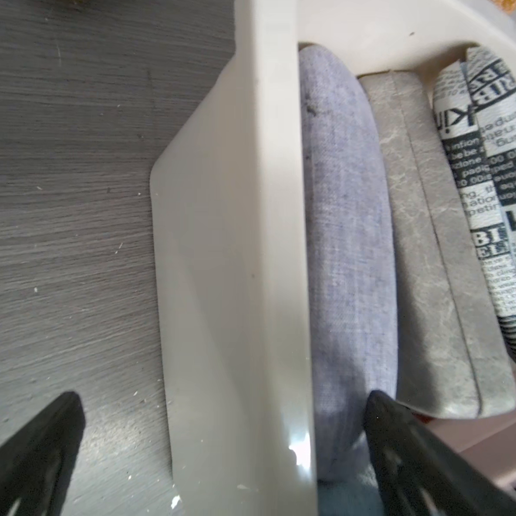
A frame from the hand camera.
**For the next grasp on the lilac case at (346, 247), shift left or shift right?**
Right.

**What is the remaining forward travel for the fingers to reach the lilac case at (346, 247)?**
About 2.6 cm.

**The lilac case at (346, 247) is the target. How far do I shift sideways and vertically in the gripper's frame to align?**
Right by 4.4 cm / up by 4.3 cm.

